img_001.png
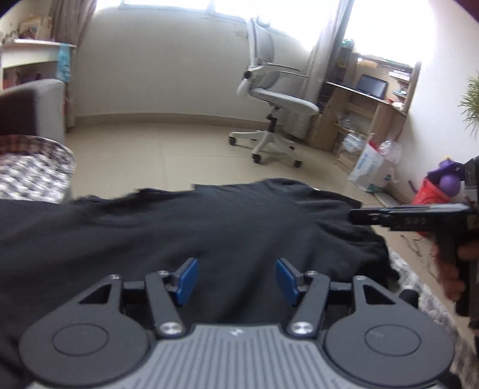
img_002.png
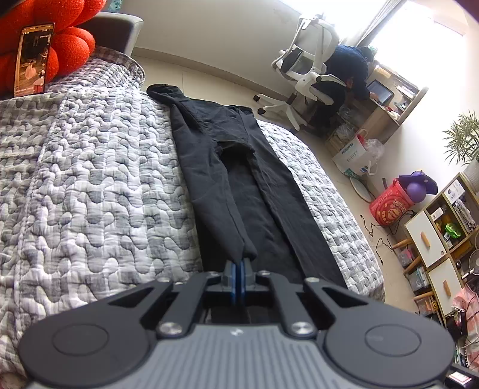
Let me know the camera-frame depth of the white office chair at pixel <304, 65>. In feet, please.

4.8 ft.

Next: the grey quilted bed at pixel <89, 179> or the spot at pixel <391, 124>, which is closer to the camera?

The grey quilted bed at pixel <89, 179>.

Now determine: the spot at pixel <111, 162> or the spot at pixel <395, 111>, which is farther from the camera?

The spot at pixel <395, 111>.

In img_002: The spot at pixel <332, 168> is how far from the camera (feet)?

5.9 ft.

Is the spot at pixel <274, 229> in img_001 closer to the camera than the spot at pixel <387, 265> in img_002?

Yes.

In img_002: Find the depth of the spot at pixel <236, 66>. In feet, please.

6.3 ft.

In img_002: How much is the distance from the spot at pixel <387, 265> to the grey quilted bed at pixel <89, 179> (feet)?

5.5 ft.

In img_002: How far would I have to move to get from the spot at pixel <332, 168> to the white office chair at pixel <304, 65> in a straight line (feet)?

3.0 ft.

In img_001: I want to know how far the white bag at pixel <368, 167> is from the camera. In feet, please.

4.8 ft.

